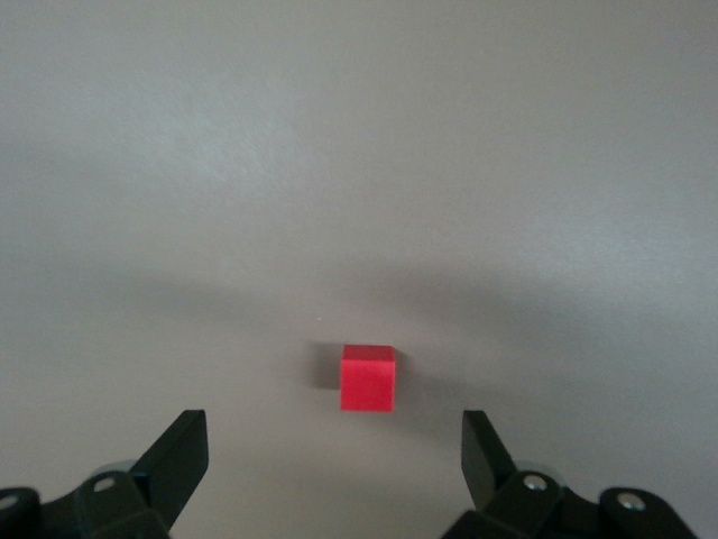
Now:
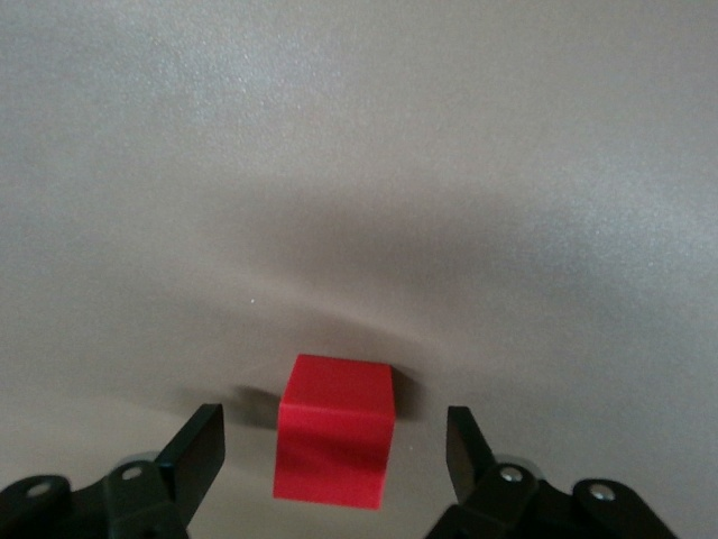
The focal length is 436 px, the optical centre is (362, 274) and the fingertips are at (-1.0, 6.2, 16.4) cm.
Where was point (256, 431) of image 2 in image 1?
[320, 380]
